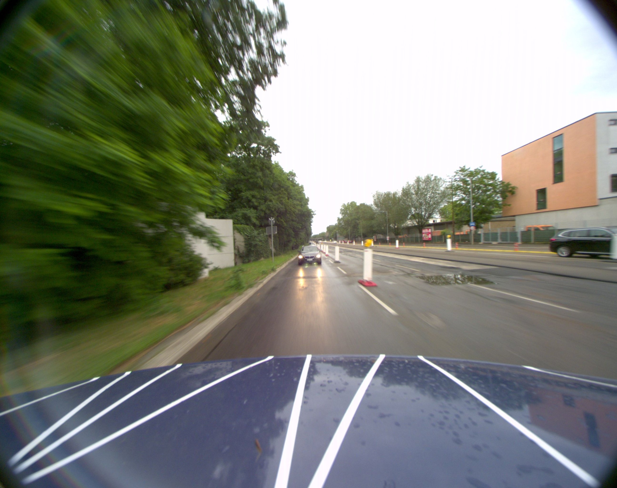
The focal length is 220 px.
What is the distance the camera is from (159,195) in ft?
12.4

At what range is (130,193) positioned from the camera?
3334 millimetres

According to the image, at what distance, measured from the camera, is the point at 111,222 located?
132 inches

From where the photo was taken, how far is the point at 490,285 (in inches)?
304

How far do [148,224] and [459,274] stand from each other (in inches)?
460

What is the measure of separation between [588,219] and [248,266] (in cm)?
3804

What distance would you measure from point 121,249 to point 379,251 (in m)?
28.7

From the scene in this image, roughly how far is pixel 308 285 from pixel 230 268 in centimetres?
1222

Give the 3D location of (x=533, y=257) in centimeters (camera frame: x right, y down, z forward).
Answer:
(1414, 72, 1367)

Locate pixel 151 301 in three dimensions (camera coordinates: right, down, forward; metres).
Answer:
(-4.92, 1.70, 6.73)

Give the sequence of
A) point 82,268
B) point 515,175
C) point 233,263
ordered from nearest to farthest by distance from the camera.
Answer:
1. point 82,268
2. point 233,263
3. point 515,175

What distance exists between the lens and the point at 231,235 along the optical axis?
761 inches

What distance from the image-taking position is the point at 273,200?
82.2 ft

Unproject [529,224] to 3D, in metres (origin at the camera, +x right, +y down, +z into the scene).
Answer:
(32.47, -3.17, 31.96)

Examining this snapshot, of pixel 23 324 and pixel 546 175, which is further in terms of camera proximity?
pixel 546 175

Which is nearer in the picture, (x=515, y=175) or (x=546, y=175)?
(x=546, y=175)

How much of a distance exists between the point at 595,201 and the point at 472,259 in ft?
78.0

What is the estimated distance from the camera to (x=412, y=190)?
167 feet

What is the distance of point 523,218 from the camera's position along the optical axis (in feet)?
108

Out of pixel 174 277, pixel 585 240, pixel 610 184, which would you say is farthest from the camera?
pixel 610 184

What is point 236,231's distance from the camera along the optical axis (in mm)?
20080

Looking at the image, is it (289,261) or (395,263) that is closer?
(395,263)

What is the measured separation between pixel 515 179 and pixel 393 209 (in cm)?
3141
